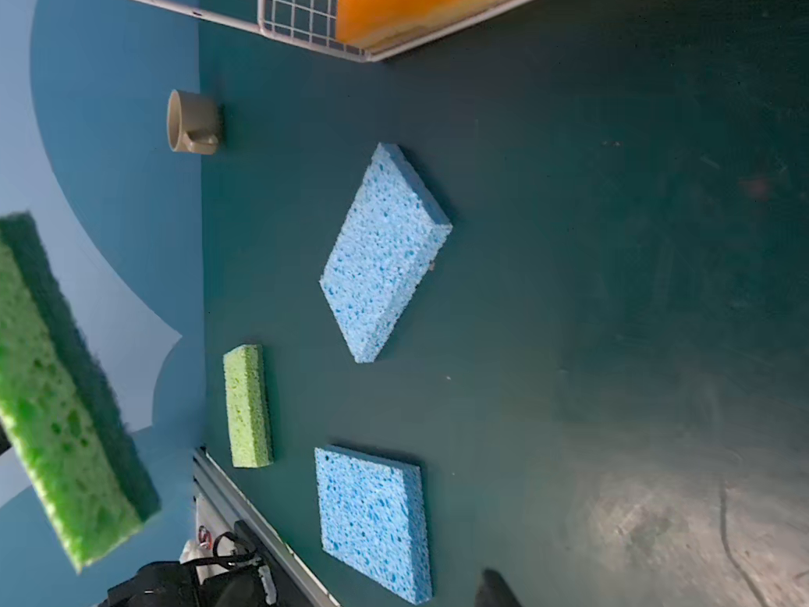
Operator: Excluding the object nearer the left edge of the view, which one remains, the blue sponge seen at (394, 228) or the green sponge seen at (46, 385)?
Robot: the blue sponge
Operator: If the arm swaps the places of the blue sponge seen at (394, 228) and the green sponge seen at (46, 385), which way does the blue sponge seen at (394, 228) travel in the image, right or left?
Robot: left
